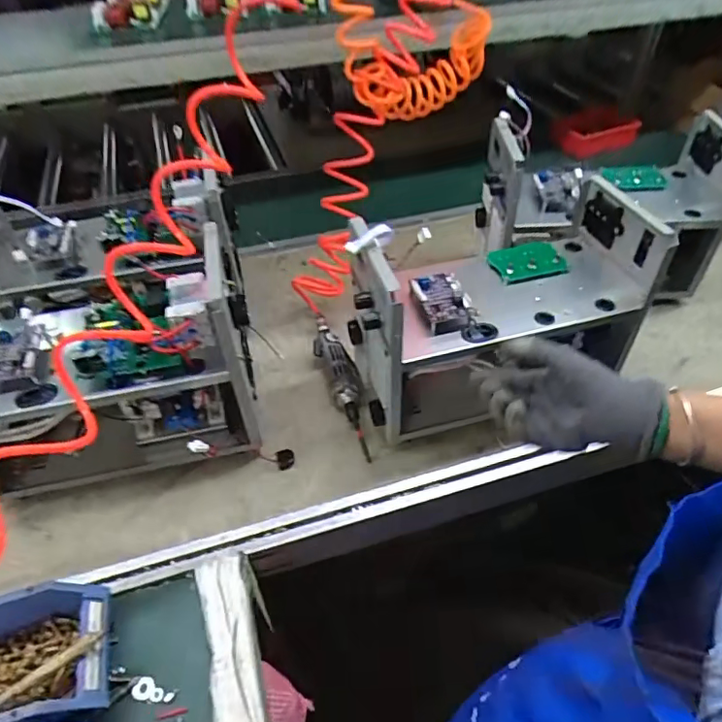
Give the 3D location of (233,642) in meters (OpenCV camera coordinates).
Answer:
(-0.137, 0.303, 0.581)

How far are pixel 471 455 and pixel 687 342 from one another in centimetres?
44.9

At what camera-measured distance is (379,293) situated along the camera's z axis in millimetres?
666

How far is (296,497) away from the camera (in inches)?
28.65

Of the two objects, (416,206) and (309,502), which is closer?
(309,502)

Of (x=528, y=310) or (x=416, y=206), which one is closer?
(x=528, y=310)

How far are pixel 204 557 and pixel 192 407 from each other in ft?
0.636

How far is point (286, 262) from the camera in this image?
46.14 inches

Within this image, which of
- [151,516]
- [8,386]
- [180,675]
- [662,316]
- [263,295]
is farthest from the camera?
[263,295]

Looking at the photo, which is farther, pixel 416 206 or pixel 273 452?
pixel 416 206

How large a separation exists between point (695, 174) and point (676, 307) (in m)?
0.240

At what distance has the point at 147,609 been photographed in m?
0.601

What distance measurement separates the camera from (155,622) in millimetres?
592

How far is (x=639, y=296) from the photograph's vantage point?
0.705 meters

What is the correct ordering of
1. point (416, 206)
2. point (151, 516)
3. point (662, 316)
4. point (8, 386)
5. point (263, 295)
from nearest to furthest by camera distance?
point (8, 386) < point (151, 516) < point (662, 316) < point (263, 295) < point (416, 206)

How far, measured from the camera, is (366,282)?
663 mm

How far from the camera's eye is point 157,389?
0.652 meters

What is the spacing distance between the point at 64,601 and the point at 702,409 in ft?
2.100

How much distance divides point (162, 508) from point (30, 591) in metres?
0.189

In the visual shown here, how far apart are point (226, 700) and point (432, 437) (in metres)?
0.400

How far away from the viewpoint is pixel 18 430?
67.2cm

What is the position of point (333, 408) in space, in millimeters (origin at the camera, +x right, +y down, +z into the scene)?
(-42, 72, 827)

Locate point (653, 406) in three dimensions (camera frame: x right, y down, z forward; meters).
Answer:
(0.243, 0.038, 0.449)
